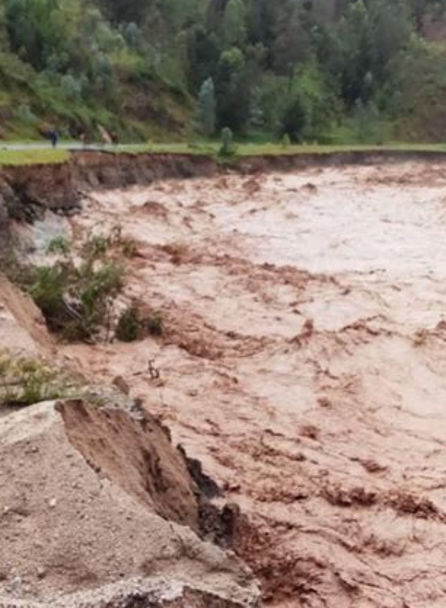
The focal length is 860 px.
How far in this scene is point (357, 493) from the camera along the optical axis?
8.88 meters

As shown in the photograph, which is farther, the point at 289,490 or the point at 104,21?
the point at 104,21

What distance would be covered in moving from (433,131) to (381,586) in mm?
68890

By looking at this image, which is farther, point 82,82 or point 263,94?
point 263,94

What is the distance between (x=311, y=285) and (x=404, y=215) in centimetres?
1450

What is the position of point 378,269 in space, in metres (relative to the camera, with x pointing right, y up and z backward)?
(3.85, 0.87, -21.42)

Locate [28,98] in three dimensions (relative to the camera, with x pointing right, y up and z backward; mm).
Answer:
(-9753, 10302, -42842)

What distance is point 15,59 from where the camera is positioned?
4505 cm

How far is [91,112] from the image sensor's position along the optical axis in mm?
46998

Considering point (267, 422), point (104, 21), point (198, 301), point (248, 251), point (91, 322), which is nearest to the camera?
point (267, 422)

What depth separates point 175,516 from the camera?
6230 mm

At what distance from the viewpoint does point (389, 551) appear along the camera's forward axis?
25.7 feet

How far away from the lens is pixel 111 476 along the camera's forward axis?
17.2 feet

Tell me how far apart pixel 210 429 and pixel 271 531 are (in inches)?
104

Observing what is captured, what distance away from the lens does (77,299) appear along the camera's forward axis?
1359 centimetres

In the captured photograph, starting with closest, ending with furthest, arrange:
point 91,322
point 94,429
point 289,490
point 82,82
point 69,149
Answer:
point 94,429 < point 289,490 < point 91,322 < point 69,149 < point 82,82

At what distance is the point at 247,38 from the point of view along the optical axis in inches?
2710

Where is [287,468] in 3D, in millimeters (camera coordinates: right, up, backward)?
(708, -1798, -9467)

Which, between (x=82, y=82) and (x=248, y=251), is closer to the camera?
(x=248, y=251)

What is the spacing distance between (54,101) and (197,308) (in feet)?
101

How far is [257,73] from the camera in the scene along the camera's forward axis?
61035mm

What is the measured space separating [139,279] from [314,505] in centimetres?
1125

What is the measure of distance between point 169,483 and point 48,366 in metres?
1.48
